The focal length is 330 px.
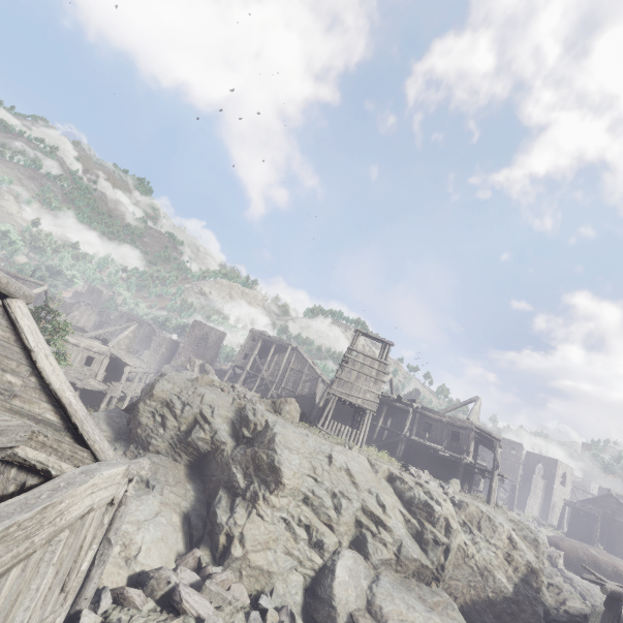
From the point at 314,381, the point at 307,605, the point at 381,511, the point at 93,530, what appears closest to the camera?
the point at 93,530

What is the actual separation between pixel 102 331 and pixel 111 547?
28.0m

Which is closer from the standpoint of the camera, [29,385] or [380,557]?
[29,385]

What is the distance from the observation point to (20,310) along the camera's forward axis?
8.40 metres

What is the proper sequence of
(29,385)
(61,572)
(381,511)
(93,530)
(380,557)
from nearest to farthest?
(61,572)
(93,530)
(29,385)
(380,557)
(381,511)

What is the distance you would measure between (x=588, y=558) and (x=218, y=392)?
41311 millimetres

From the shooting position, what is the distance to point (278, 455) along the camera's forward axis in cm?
1494

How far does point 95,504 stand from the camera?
6651mm

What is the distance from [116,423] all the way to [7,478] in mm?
12076

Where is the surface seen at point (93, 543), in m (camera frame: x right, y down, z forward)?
(-5.04, 5.43, 7.60)

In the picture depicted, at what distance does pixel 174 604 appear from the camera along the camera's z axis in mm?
9766

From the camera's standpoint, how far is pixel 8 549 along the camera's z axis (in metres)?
4.32

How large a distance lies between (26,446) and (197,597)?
273 inches

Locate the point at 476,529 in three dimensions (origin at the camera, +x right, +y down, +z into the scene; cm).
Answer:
(910, 1212, 1803)

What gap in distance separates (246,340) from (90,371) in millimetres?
20802

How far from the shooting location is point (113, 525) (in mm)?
9386

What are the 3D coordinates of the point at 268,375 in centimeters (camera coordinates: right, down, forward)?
(-605, 928, 4616)

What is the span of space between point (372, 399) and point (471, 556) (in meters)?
10.5

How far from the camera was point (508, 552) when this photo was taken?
55.7 ft

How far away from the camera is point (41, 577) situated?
546 cm

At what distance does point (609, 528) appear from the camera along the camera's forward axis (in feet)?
147

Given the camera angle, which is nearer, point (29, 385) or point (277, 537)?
point (29, 385)

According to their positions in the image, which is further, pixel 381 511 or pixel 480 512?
pixel 480 512
